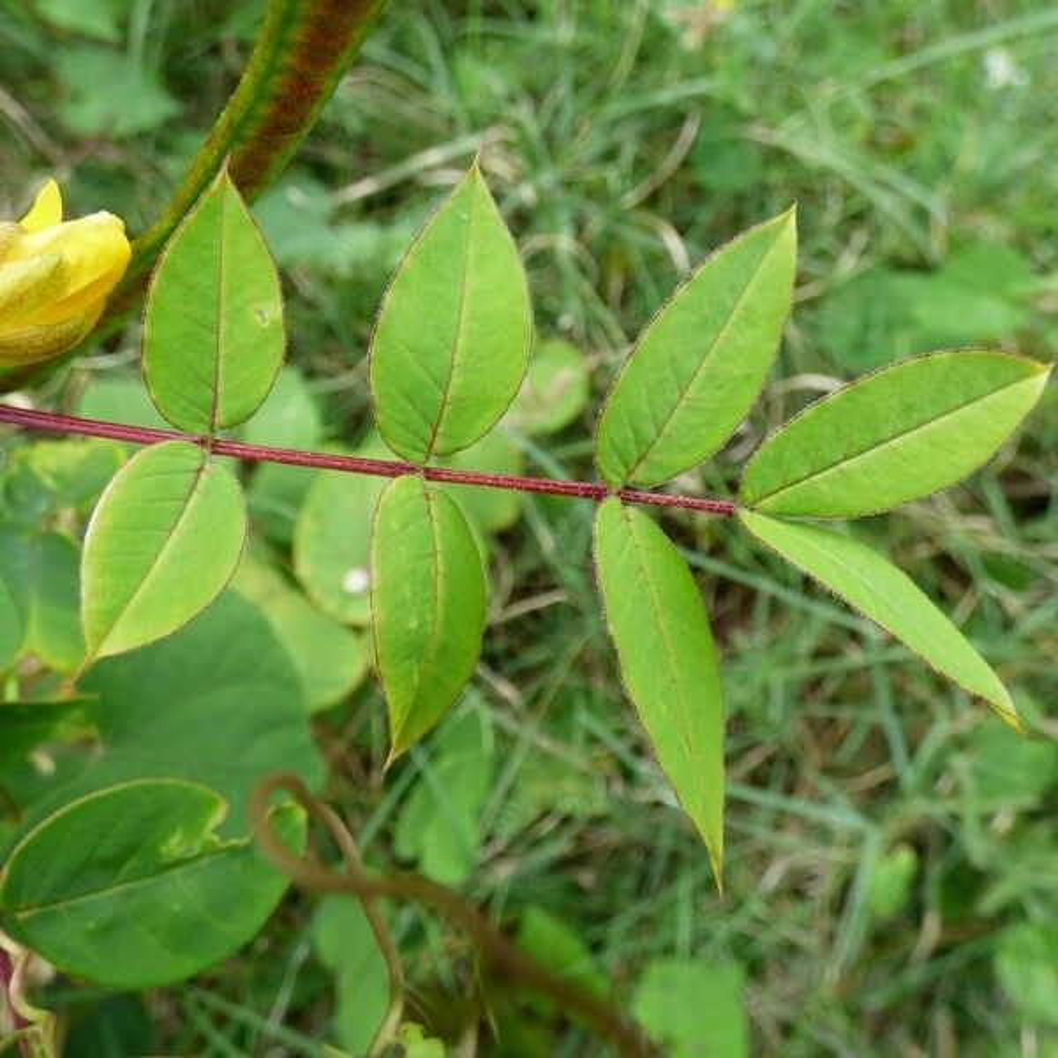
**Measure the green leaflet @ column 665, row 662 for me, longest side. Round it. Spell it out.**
Six centimetres.

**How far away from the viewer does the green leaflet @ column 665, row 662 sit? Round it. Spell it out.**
Twenty-seven centimetres.

